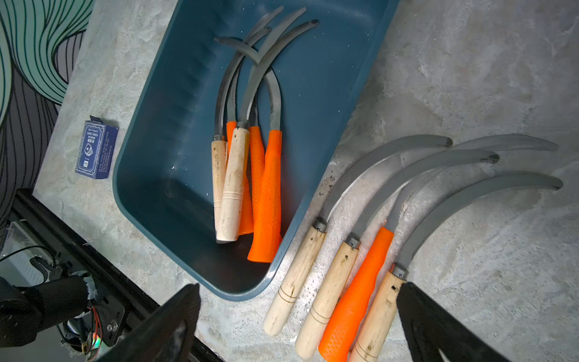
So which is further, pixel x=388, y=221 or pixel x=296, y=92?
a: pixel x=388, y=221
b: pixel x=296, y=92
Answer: b
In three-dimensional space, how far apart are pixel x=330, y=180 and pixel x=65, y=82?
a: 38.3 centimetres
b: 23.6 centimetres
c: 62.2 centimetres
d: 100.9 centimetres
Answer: c
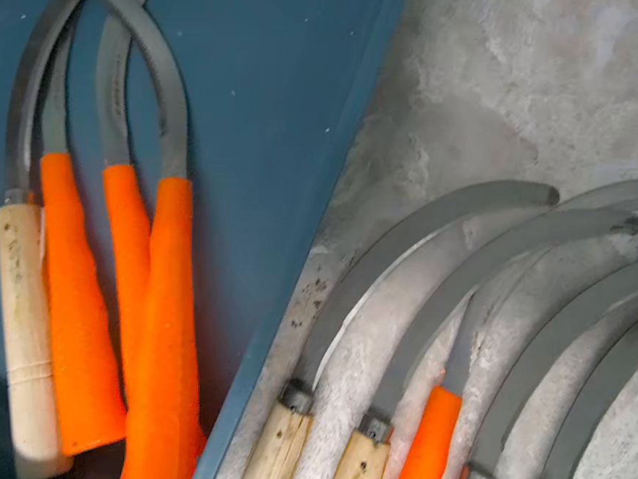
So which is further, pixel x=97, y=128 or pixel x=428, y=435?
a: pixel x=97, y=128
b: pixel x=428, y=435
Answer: a
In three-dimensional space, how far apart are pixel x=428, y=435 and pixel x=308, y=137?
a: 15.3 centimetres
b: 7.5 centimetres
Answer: a
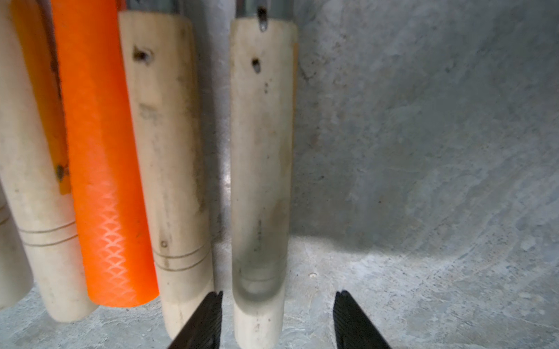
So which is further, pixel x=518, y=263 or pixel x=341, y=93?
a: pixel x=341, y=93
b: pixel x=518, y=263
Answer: b
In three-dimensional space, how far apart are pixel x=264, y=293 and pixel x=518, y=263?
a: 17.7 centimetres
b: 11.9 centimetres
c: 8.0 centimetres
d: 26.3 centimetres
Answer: b
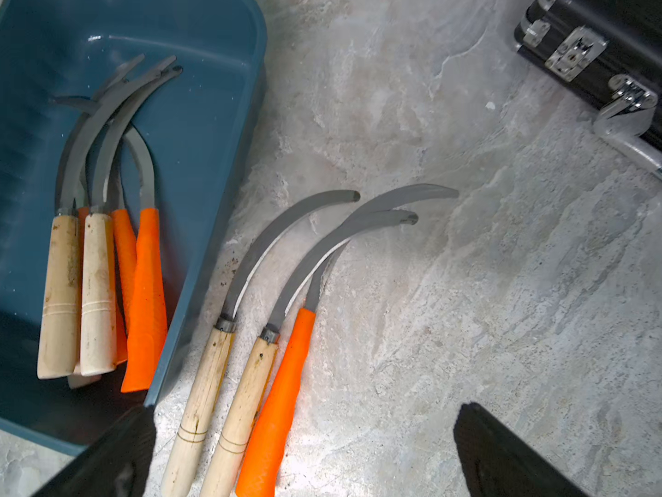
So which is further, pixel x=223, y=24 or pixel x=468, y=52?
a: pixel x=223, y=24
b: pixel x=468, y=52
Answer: b
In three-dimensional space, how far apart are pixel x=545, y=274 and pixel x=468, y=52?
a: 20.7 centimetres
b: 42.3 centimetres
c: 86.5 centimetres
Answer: a
